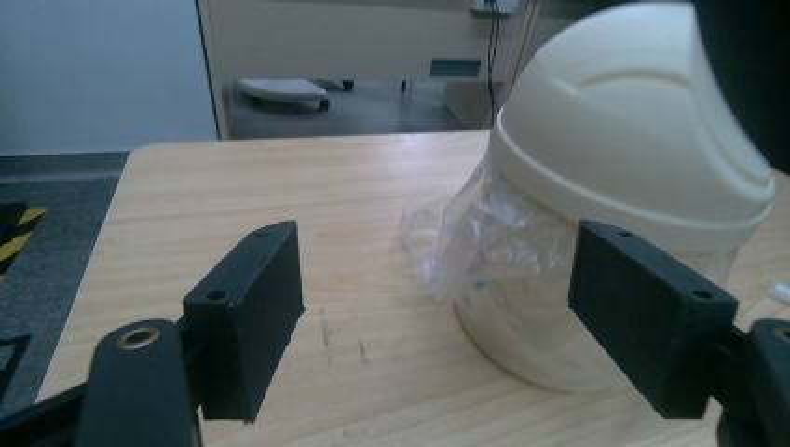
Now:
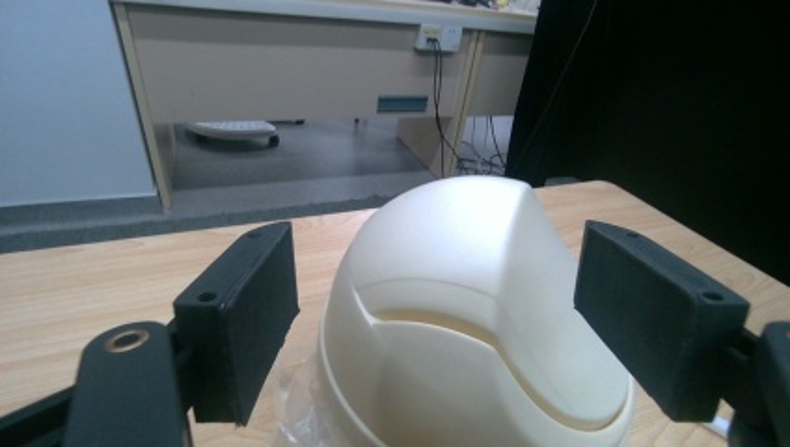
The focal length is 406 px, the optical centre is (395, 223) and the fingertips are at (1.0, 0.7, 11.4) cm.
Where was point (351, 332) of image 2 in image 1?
[547, 112]
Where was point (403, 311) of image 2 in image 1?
[606, 77]
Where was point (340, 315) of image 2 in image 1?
[531, 105]
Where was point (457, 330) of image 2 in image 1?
[658, 79]
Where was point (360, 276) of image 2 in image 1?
[559, 65]
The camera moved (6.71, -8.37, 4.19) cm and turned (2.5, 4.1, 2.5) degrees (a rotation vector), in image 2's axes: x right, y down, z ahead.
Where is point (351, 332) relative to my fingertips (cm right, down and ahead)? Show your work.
In image 1: (547, 112)
Lens distortion: small
Corrected for the turn = (547, 112) rotated by (-2.5, -4.1, -2.5) degrees = (509, 127)
Disparity in y = 127 - 332 = -205 px
Pixels from centre = 127 - 223 = -96 px
Depth = (focal length * move down - pixels from centre * move ahead) / disparity = (406 * (-8.37) - (-96) * 4.19) / (-205) = (-3398.22 - (-402.24)) / (-205) = -2995.98 / (-205) = 14.6 cm
Right of the camera = (x - centre x) * depth / focal length = (351 - 395) * 14.6 / 406 = -1.6 cm
Down from the camera = (y - centre y) * depth / focal length = (332 - 223) * 14.6 / 406 = 3.9 cm
From the fingertips = (right, down, depth) - fingertips = (-1.6, 3.9, 14.6) - (1.0, 0.7, 11.4) = (-2.6, 3.2, 3.2) cm
If I closed now, would that point be between the fingertips? no
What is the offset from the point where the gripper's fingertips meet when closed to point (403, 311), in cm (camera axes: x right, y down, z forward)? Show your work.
In image 1: (606, 77)
Lens distortion: small
Corrected for the turn = (606, 77) rotated by (-2.5, -4.1, -2.5) degrees = (562, 93)
Disparity in y = 93 - 311 = -218 px
Pixels from centre = 93 - 223 = -130 px
Depth = (focal length * move down - pixels from centre * move ahead) / disparity = (406 * (-8.37) - (-130) * 4.19) / (-218) = (-3398.22 - (-544.7)) / (-218) = -2853.52 / (-218) = 13.1 cm
Right of the camera = (x - centre x) * depth / focal length = (403 - 395) * 13.1 / 406 = 0.3 cm
Down from the camera = (y - centre y) * depth / focal length = (311 - 223) * 13.1 / 406 = 2.8 cm
From the fingertips = (right, down, depth) - fingertips = (0.3, 2.8, 13.1) - (1.0, 0.7, 11.4) = (-0.7, 2.1, 1.7) cm
If I closed now, would that point be between the fingertips? no
